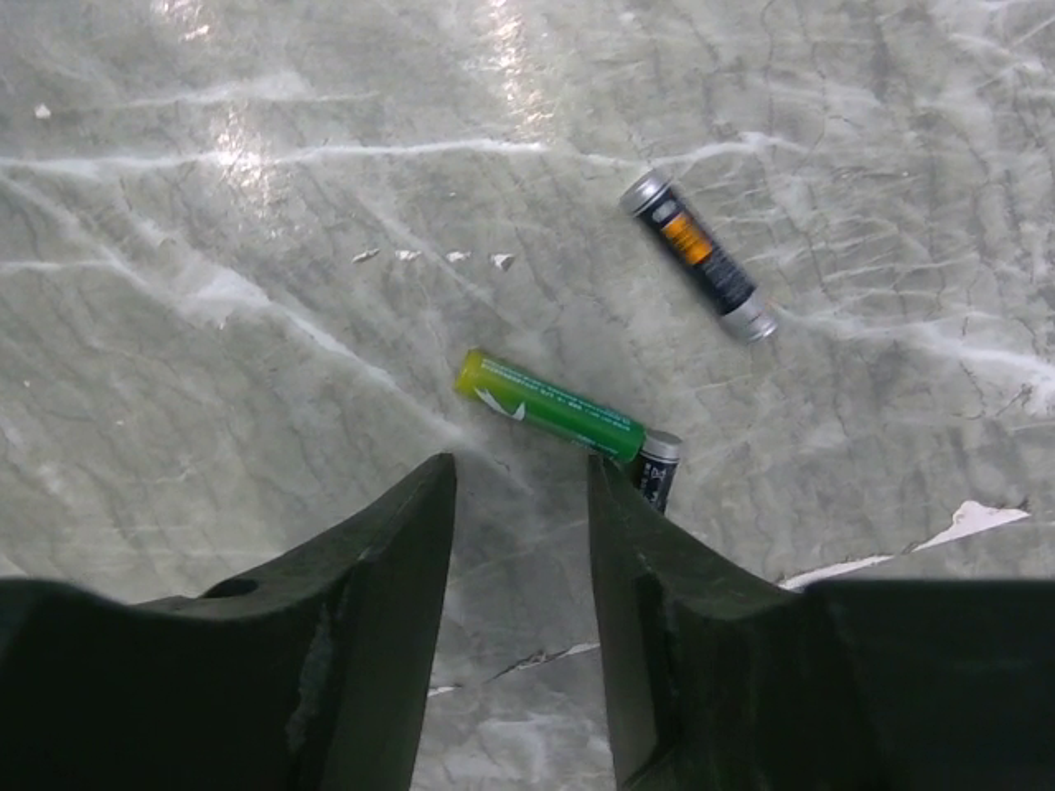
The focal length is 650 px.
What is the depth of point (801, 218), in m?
0.14
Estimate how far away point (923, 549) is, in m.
0.17
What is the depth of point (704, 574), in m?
0.08
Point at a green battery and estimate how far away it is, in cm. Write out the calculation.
Pixel: (488, 379)
Edges: (462, 369), (638, 449)
Span in pixels = sqrt((638 - 462)^2 + (449 - 369)^2) = 193 px
True span ≈ 4.3 cm
Depth = focal length * true span / span in pixels = 650 * 4.3 / 193 = 14.5 cm
